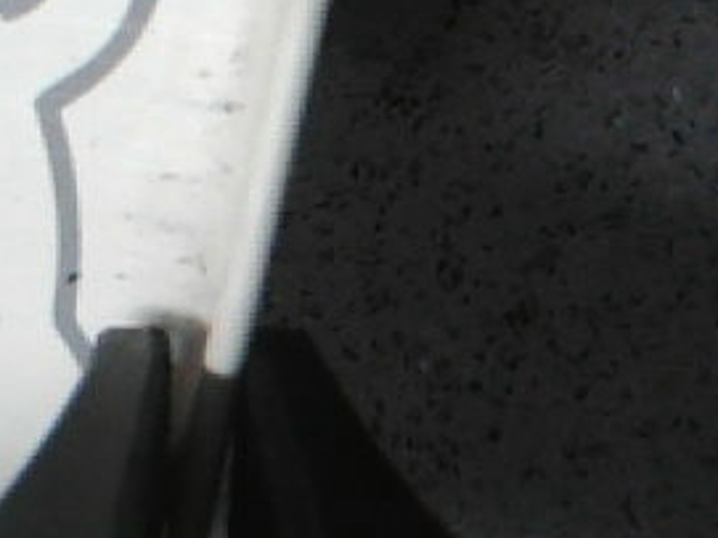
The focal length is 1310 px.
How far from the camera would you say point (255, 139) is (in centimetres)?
12.9

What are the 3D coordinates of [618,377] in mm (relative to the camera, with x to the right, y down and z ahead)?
(35, 14, 190)

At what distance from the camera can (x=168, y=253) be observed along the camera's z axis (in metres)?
0.122

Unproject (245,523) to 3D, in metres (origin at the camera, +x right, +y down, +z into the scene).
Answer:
(-0.009, 0.019, 0.101)

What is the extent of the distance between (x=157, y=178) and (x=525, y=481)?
9.6 centimetres

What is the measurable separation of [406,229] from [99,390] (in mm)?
96

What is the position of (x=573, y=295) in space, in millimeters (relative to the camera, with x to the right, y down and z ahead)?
(30, 3, 190)

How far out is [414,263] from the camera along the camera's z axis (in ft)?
0.635

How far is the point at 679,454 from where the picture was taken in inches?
7.45

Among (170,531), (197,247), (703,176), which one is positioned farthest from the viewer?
(703,176)

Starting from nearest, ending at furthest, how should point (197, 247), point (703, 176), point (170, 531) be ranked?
point (170, 531), point (197, 247), point (703, 176)

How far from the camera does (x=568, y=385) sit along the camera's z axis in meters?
0.191

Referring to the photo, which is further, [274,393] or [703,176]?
[703,176]

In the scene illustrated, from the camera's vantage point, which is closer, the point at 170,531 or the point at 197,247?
the point at 170,531

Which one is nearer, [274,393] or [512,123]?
[274,393]

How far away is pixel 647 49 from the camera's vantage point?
7.28 inches

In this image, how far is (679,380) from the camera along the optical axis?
18.9cm

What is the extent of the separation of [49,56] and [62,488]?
0.036 m

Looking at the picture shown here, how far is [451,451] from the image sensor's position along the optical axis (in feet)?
0.641

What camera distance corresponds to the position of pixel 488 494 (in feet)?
0.639

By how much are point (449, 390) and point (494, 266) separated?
19 millimetres
